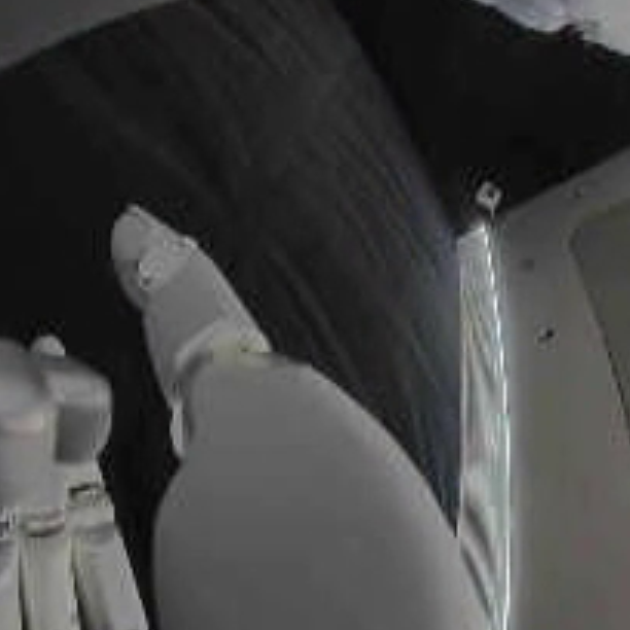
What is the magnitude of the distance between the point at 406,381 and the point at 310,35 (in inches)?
52.57

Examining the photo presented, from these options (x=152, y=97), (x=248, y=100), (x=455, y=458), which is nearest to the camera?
(x=152, y=97)

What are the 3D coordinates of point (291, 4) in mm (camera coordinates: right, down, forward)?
(-25, -1200, 1907)

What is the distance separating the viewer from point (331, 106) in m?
1.80

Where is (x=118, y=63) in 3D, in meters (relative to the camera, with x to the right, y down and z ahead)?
(-0.406, -0.486, 0.845)

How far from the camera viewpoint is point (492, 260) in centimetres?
269.3

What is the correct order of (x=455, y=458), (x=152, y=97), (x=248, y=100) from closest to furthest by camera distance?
(x=152, y=97), (x=248, y=100), (x=455, y=458)

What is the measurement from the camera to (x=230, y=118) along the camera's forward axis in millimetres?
1141

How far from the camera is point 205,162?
986 mm

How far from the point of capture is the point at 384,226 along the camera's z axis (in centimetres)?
181.7

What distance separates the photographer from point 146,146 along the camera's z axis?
0.83m

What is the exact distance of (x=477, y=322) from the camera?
234.3cm

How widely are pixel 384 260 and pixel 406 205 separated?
566 millimetres

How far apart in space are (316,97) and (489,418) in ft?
4.32

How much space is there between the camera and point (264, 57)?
1.45m

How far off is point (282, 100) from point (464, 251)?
179.4 centimetres

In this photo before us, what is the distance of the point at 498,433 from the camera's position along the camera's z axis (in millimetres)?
1826

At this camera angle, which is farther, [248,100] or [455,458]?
[455,458]

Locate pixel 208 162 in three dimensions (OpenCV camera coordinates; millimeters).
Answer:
(-244, -306, 997)

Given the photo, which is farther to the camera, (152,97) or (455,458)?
(455,458)

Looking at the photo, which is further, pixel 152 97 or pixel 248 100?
pixel 248 100

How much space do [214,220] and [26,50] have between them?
0.65 m

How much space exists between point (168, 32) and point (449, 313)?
1.75 meters
